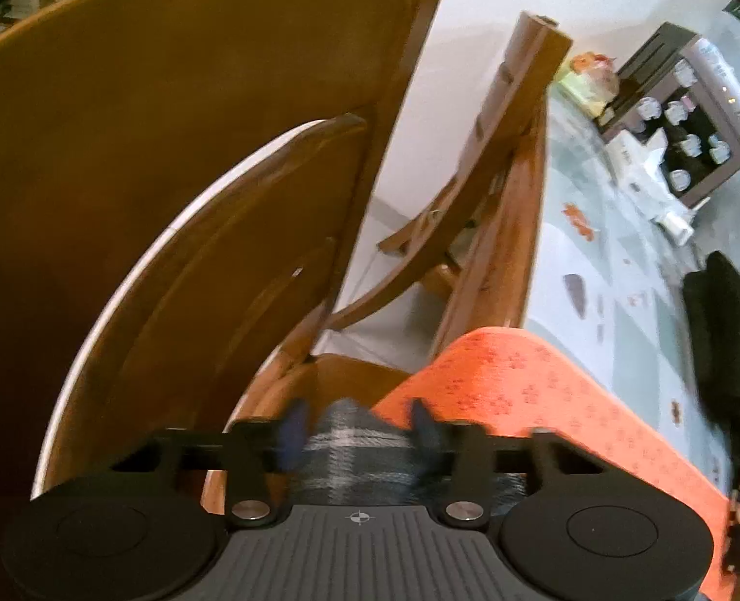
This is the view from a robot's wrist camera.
- Report the depth value at the point at (391, 84). (Unit: cm) Tell me briefly.
- Roughly 20.4 centimetres from the viewpoint.
- Let me check the distance from the point at (391, 84) to the point at (371, 237). (Unit: cm) Tell me briefly.
- Estimated: 101.1 centimetres.
- Tell which is farther away: the point at (534, 276) or the point at (371, 237). Tell me briefly.
- The more distant is the point at (371, 237).
- Tell me the distance from the viewpoint to the point at (288, 82). (Unit: cm) Tell me briefly.
- Close to 13.3 centimetres.
- the camera and the point at (195, 158) more than 30 centimetres apart? (yes/no)
- No.
